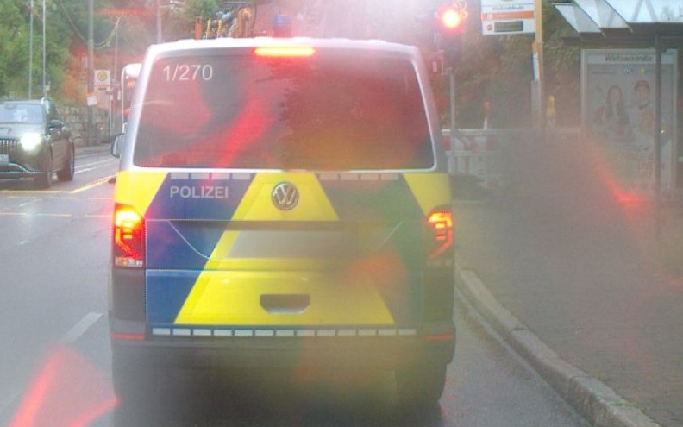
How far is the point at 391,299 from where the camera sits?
7.08m

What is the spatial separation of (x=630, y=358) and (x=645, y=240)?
23.8 ft

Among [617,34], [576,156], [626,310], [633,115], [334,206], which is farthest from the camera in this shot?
[576,156]

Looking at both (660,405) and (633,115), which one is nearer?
(660,405)

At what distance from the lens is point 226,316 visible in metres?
6.97

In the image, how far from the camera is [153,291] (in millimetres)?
6963

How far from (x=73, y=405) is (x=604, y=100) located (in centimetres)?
1354

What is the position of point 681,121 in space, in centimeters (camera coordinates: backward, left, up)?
(-1934, -464, 122)

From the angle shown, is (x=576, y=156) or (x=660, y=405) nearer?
(x=660, y=405)

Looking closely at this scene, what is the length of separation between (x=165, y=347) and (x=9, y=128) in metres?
21.8

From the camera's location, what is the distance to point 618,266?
13.6 m

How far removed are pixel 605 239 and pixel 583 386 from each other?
880 cm

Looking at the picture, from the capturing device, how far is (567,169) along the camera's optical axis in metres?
23.1

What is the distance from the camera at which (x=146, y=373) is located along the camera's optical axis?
6956 millimetres

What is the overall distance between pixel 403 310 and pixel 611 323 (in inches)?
143

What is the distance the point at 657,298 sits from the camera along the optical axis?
37.6 ft

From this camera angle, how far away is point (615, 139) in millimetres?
19347

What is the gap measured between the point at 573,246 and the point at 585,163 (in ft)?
12.9

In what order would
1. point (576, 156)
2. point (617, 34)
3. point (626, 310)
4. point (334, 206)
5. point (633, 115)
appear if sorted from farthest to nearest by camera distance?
point (576, 156), point (633, 115), point (617, 34), point (626, 310), point (334, 206)

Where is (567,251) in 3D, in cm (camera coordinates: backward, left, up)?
(-1506, -239, -38)

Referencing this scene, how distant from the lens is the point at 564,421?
7590 millimetres

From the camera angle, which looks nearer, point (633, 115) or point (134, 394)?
point (134, 394)

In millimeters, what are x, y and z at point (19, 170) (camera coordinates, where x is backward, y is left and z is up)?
(-27608, 6453, 818)
